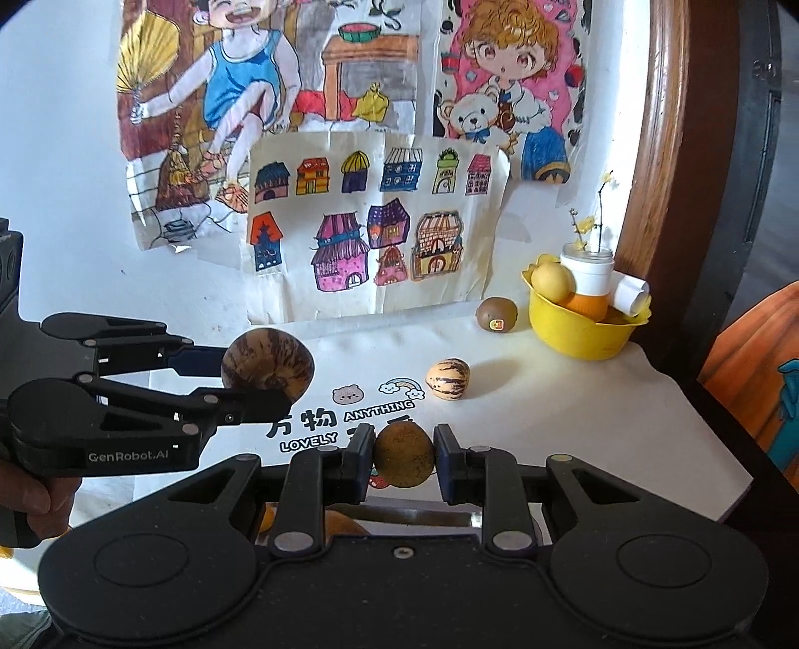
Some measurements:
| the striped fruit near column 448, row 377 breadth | 5 cm |
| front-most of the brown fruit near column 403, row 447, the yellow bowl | The brown fruit |
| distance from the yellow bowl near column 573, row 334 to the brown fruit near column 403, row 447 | 44 cm |
